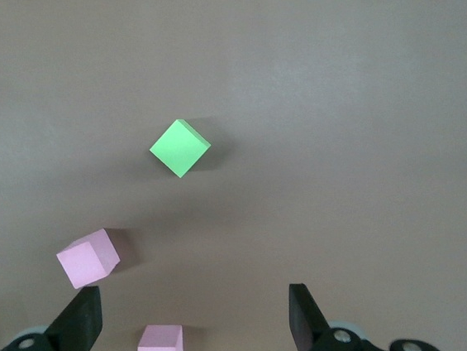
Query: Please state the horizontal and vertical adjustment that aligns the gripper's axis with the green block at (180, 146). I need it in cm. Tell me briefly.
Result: Go 3.8 centimetres left and 6.2 centimetres up.
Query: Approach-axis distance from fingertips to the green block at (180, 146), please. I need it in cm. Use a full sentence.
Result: The fingertips would draw even with the green block at (180, 146) after a forward move of 30.6 centimetres.
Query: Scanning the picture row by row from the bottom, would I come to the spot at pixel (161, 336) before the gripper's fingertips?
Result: Yes.
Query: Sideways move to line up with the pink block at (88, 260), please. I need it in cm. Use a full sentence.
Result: The off-center distance of the pink block at (88, 260) from the gripper centerline is 18.3 centimetres left.
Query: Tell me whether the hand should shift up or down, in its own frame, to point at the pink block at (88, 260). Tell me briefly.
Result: Go down.
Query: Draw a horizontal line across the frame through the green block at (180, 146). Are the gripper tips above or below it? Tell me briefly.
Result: In the frame, the gripper tips are below the green block at (180, 146).
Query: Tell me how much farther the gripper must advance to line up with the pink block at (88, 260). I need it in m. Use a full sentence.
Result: To be level with the pink block at (88, 260), the gripper must still advance 0.317 metres.
